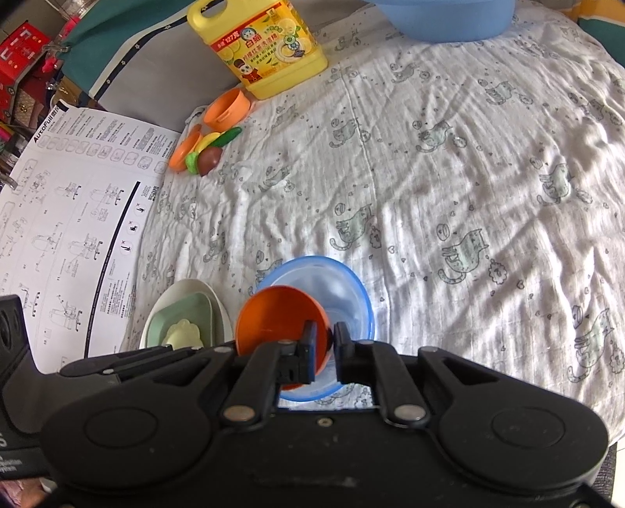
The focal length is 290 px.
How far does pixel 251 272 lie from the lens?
298 mm

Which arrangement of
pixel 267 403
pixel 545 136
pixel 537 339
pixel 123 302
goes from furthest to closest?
pixel 123 302 > pixel 545 136 > pixel 537 339 > pixel 267 403

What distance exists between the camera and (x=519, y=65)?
0.757 feet

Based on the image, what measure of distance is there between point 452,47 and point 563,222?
0.291 m

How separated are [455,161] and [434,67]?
0.556 feet

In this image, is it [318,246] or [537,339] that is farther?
[318,246]

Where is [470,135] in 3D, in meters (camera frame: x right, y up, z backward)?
(0.141, 0.118, -0.236)

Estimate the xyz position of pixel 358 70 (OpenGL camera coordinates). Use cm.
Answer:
(5.0, 27.0, -35.4)

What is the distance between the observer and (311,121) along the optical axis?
35.7 centimetres

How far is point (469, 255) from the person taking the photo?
0.653 ft

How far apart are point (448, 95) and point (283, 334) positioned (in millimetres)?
299

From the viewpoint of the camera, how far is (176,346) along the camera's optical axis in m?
0.304

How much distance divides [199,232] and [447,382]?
1.270 feet

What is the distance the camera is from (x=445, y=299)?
0.197 metres

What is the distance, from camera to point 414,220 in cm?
23.4

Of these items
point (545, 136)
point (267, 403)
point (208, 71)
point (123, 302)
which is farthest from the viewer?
point (208, 71)

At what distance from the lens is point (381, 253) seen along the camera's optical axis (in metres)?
0.236

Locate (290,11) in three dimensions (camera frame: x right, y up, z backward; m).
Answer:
(-0.050, 0.366, -0.314)

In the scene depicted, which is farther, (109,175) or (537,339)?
(109,175)

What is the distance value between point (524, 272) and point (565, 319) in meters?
0.047

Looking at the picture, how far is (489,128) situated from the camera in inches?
8.94

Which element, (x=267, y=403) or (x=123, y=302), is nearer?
(x=267, y=403)

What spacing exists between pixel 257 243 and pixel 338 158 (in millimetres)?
129
